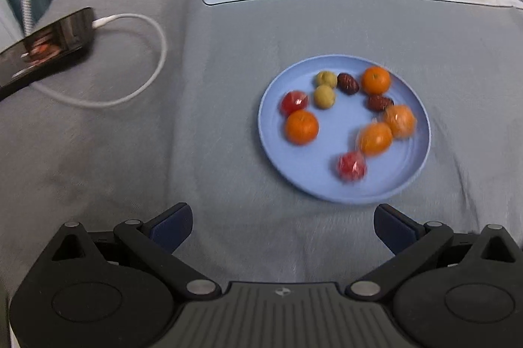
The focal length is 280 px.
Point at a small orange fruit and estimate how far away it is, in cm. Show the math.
Location: (302, 124)
Edges: (301, 109), (301, 145)
Apparent size = 145 - 109 = 36 px
Real size ≈ 3.8 cm
Depth = focal length × real size / apparent size = 280 × 3.8 / 36 = 29.6 cm
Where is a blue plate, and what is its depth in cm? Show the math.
Location: (308, 166)
Edges: (262, 96), (425, 161)
Apparent size = √((425 - 262)² + (161 - 96)²) = 175 px
Real size ≈ 19.5 cm
Depth = focal length × real size / apparent size = 280 × 19.5 / 175 = 31.2 cm
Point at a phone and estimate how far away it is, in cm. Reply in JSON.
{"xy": [56, 46], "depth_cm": 17.9}
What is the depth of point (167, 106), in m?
0.295
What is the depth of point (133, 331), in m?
0.040
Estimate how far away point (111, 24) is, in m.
0.218
